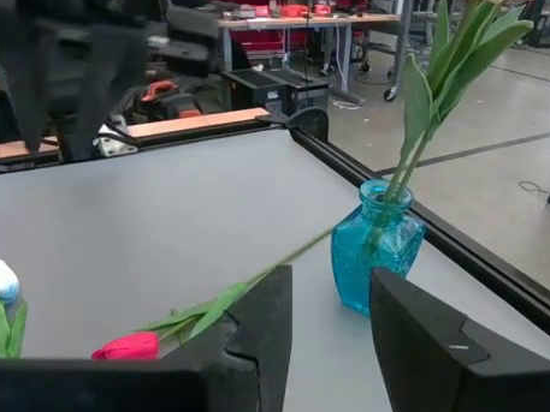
What distance is pixel (158, 262) from the camera at? Report lengths in m.
0.439

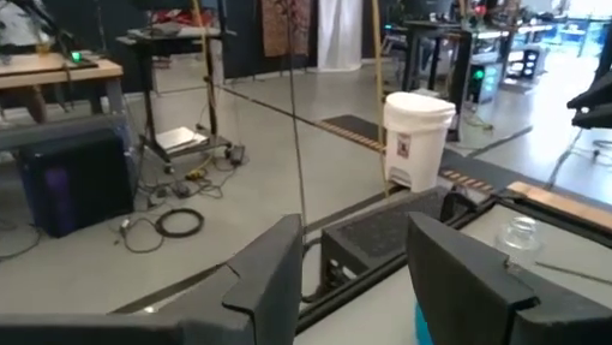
What distance is pixel (31, 27) from the camera at? Report lengths in m.
2.425

